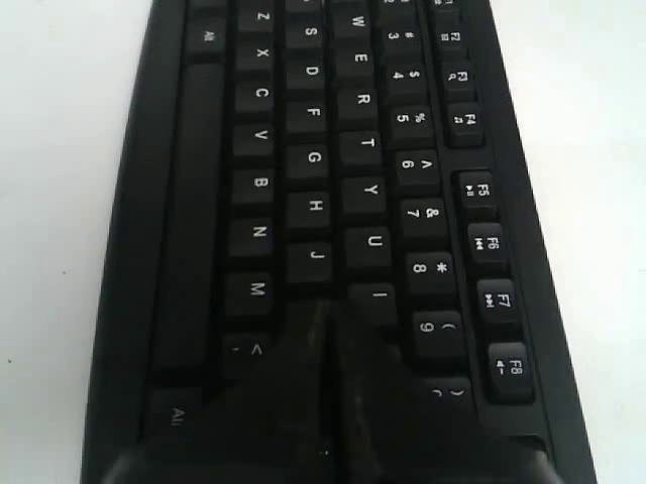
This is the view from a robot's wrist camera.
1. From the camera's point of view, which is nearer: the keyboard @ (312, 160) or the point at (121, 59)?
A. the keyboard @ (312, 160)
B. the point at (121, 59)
A
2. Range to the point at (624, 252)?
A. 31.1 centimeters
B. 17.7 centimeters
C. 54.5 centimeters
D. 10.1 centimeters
B
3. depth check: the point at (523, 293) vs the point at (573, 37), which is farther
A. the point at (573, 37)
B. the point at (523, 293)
A
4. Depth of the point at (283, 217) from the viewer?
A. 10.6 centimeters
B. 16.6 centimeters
B
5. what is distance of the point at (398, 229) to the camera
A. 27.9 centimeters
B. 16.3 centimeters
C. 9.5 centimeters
B
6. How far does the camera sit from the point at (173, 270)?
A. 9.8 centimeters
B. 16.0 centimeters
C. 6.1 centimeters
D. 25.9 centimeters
B
